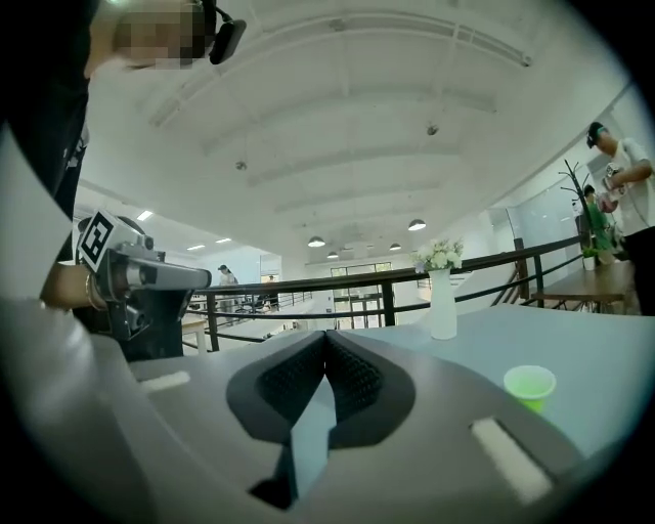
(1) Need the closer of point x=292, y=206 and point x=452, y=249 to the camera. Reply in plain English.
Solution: Point x=452, y=249 is closest.
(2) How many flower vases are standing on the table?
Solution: Just one.
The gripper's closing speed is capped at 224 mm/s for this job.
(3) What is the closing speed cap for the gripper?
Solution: The closing speed is capped at 224 mm/s.
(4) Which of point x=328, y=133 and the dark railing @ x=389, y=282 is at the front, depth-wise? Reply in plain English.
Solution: The dark railing @ x=389, y=282 is in front.
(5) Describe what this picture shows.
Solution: A gripper's dark jaws are over a pale table with a vase of white flowers and a green cup, in a bright white room with railings and several people in view.
